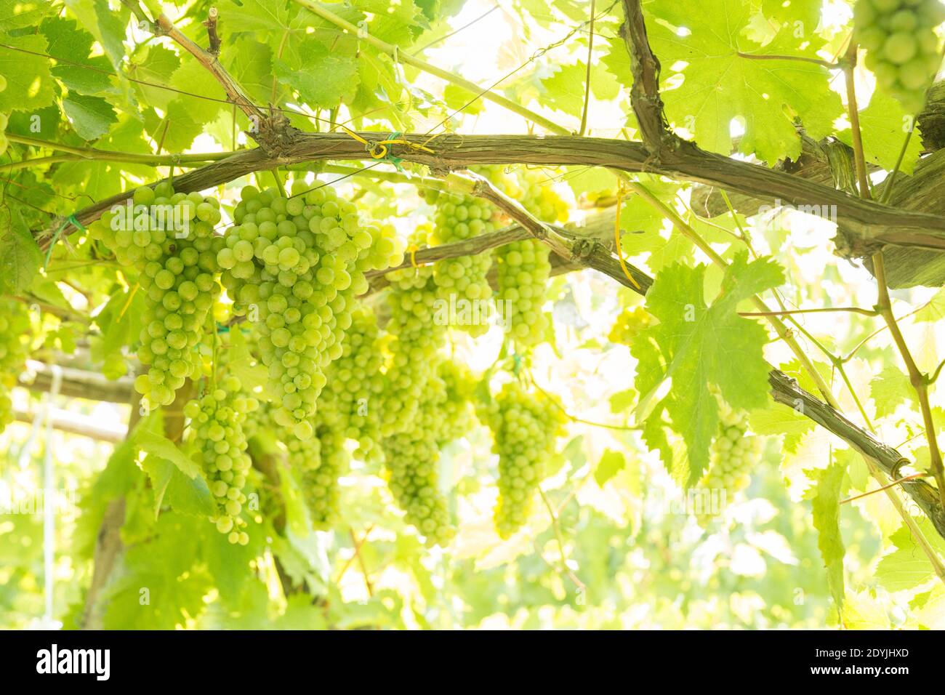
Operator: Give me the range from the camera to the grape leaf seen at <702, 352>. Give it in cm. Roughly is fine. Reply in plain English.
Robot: The scene depth at the grape leaf seen at <702, 352> is 89 cm.
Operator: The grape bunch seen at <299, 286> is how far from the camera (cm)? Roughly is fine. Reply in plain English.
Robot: The camera sees the grape bunch seen at <299, 286> at a depth of 88 cm.
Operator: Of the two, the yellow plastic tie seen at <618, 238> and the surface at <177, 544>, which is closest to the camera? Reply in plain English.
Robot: Of the yellow plastic tie seen at <618, 238> and the surface at <177, 544>, the shallower in depth is the yellow plastic tie seen at <618, 238>.
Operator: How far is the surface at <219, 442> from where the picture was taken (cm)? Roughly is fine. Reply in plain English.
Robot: From the lens, the surface at <219, 442> is about 100 cm away.
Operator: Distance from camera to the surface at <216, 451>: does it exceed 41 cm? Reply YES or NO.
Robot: YES.
